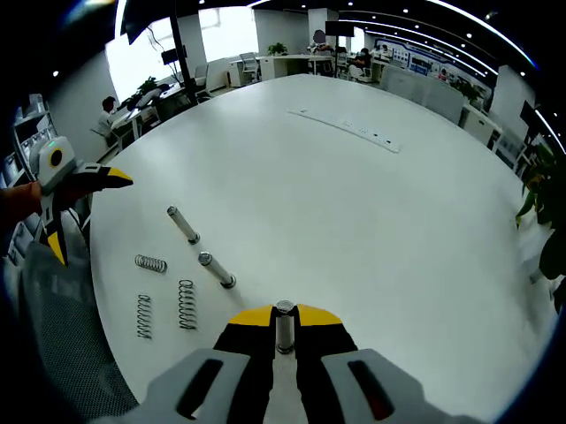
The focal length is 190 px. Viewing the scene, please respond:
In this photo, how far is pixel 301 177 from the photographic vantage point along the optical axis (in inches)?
10.59

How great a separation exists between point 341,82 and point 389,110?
40.2cm

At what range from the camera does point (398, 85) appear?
61.1cm

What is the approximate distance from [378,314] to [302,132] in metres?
0.346

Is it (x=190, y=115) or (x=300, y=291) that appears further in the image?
(x=190, y=115)

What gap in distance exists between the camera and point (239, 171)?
289 millimetres

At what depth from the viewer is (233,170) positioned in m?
0.291

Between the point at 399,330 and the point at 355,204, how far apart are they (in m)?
0.164

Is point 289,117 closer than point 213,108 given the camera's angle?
Yes

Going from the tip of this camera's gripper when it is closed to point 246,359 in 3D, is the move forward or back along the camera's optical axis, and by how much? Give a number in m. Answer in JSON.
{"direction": "back", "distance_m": 0.072}

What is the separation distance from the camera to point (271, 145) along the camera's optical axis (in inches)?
13.04

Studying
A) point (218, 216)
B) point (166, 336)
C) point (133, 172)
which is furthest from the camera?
point (133, 172)

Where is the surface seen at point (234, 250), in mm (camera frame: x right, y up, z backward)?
(-58, -35, -203)

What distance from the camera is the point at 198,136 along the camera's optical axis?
39.6cm

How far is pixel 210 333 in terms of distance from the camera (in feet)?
0.482

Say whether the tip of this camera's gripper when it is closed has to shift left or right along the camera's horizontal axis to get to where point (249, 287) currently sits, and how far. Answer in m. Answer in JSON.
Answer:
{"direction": "left", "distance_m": 0.041}

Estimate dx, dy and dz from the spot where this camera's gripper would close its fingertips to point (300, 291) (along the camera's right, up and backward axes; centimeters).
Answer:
(1.0, -0.9, -4.7)

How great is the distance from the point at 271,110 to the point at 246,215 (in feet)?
1.206

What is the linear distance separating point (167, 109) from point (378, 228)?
9.300 feet

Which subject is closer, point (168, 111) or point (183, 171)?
point (183, 171)

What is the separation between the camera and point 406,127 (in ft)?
1.271

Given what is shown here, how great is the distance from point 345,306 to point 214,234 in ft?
0.556

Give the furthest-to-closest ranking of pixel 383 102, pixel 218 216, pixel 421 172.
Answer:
pixel 383 102, pixel 421 172, pixel 218 216

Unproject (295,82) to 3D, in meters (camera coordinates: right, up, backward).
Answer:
(0.043, 0.624, -0.685)

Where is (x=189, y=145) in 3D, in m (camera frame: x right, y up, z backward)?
(-0.227, 0.173, -0.372)

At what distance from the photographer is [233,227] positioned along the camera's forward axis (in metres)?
0.223

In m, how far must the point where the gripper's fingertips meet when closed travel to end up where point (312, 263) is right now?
0.069
